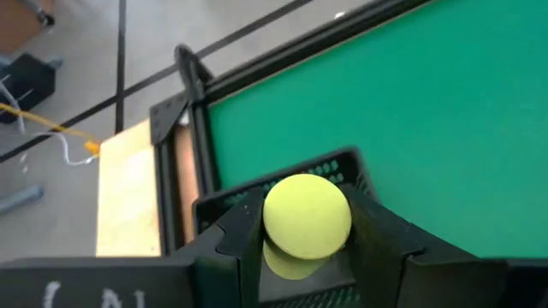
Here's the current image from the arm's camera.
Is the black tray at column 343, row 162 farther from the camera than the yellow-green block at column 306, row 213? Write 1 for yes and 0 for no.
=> 1
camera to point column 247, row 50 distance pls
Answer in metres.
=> 1.59
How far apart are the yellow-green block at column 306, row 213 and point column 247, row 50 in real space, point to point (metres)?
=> 1.63
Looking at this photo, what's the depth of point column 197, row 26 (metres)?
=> 1.84
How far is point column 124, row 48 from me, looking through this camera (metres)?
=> 2.10
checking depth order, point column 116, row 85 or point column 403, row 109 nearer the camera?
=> point column 403, row 109
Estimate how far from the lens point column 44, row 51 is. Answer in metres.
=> 2.53
